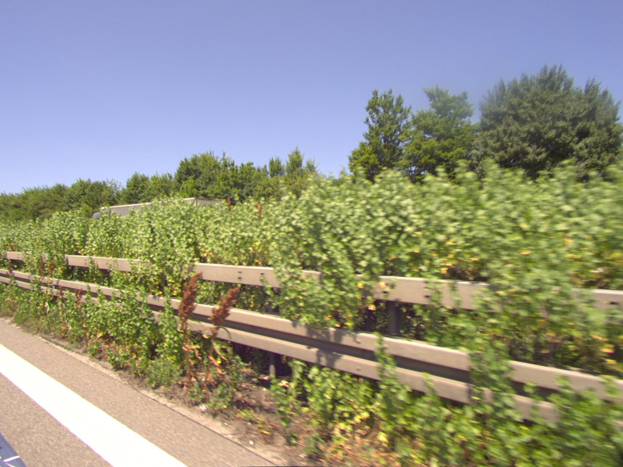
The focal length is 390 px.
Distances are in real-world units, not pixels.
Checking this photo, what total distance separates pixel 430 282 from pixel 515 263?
1.75ft

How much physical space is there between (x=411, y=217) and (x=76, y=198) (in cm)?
7576

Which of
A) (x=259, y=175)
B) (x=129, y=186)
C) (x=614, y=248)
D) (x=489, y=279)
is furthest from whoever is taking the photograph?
(x=129, y=186)

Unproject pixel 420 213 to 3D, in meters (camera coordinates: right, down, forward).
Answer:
(0.81, -0.14, 2.97)

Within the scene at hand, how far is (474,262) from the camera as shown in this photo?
103 inches

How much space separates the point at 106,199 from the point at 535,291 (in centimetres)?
6648

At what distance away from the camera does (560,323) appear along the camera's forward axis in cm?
212

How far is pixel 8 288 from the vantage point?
9.17 m

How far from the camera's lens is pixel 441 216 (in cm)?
277

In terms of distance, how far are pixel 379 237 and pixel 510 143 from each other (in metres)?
23.9

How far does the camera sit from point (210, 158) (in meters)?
45.4

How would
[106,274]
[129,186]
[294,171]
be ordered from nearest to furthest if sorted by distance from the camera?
[106,274], [294,171], [129,186]

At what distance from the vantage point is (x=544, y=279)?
84.5 inches

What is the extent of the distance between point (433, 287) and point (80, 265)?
6112mm

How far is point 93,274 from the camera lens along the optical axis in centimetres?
777

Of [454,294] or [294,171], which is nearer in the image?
[454,294]

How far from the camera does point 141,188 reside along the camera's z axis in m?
53.0

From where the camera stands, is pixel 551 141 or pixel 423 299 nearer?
pixel 423 299

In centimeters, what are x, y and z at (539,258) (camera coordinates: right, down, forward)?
(132, 14, 235)

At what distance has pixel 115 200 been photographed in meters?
59.8

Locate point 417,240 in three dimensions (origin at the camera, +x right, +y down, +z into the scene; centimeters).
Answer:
(79, 5, 299)

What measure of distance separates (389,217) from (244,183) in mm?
39103
